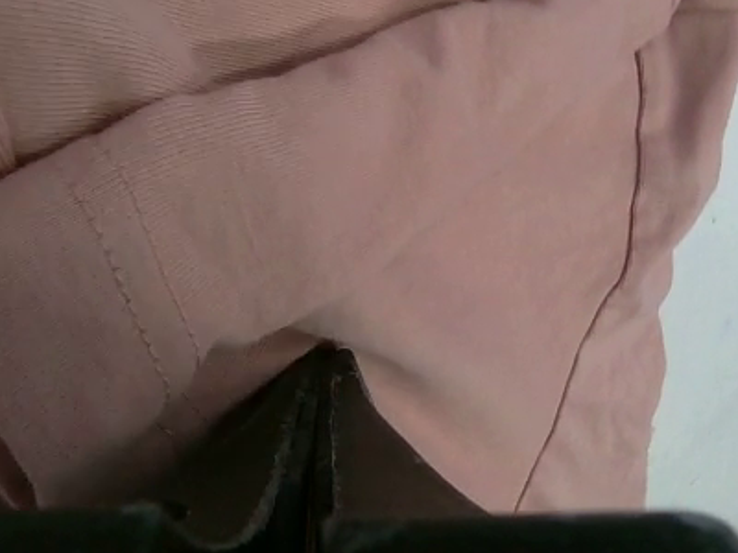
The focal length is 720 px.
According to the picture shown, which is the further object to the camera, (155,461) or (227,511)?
(155,461)

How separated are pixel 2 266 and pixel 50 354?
1.3 centimetres

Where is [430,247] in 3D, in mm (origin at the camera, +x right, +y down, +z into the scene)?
(13, -6, 151)

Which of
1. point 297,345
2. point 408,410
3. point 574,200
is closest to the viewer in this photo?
point 297,345

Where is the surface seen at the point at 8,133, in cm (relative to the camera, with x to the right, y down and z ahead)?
(-4.6, -1.8, 9.0)

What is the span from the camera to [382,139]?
126 mm

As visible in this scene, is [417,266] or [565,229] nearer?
[417,266]

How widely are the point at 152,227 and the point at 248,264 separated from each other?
0.68 inches

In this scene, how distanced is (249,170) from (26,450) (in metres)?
0.049

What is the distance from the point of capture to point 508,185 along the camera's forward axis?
0.166m

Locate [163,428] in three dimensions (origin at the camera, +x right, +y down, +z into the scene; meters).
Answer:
(-0.031, 0.023, 0.109)

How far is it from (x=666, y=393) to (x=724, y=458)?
118mm

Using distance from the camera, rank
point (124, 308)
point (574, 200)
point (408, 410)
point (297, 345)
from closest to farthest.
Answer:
point (124, 308) → point (297, 345) → point (408, 410) → point (574, 200)

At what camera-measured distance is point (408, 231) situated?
0.136m

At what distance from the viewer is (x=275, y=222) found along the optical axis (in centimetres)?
11.3

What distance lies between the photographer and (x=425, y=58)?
0.431 feet

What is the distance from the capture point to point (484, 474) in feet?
0.614

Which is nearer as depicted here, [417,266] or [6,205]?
[6,205]

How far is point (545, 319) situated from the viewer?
191 mm

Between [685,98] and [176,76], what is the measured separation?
15.3 centimetres

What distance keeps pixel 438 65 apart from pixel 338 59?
21mm

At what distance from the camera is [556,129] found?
17.3 cm

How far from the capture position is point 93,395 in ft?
0.326
